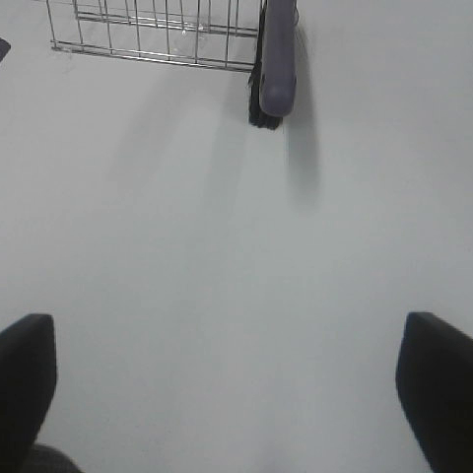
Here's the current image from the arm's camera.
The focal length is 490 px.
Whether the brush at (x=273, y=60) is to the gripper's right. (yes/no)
yes
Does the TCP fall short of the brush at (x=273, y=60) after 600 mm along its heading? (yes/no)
no
